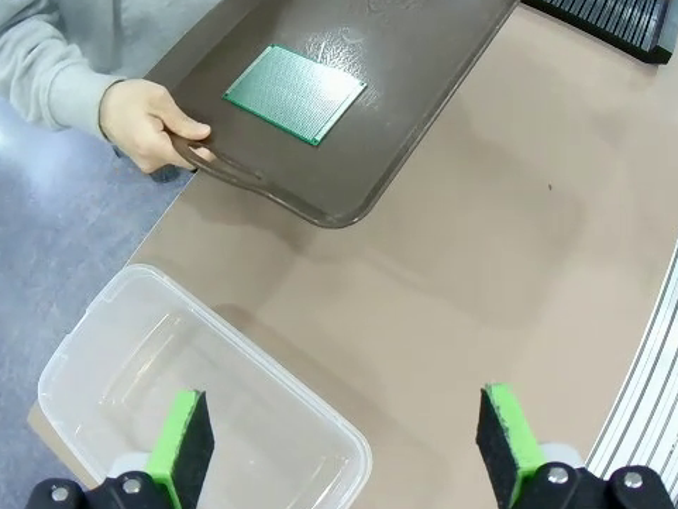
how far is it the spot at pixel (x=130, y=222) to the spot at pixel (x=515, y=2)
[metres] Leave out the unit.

1.460

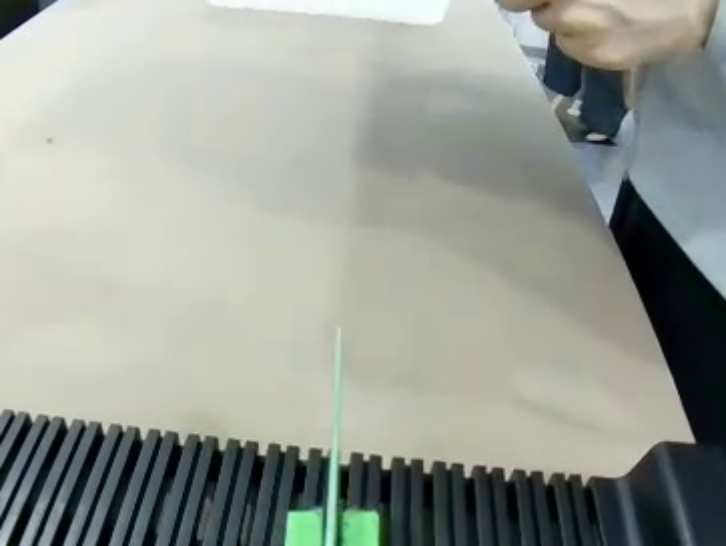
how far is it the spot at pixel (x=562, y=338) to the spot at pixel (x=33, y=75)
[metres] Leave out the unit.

0.553

